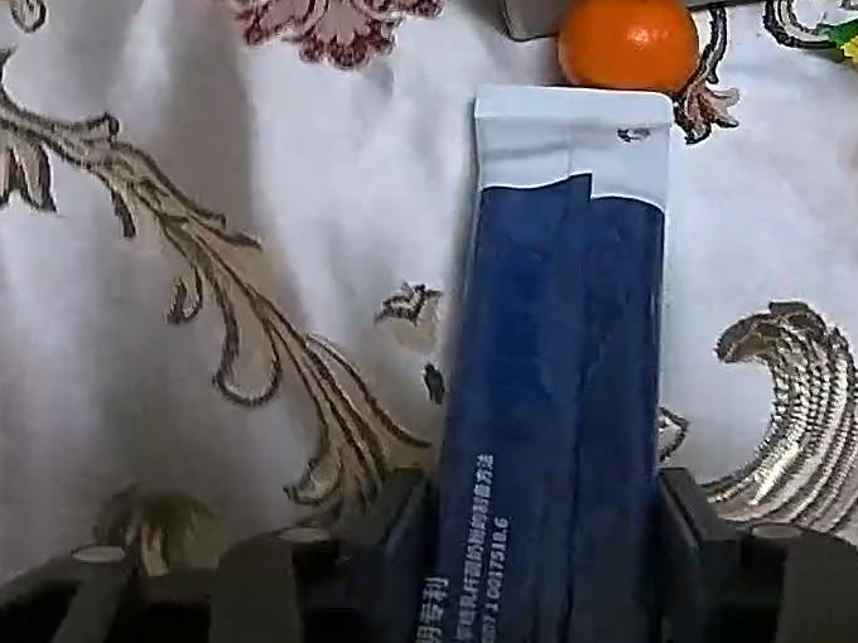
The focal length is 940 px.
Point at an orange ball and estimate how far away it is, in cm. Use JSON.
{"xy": [621, 42], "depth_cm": 21.7}
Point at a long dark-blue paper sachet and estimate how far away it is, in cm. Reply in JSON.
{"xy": [536, 633], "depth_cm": 12.6}
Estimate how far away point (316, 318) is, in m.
0.180
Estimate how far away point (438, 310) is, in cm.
18.2
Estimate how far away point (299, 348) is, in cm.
17.2
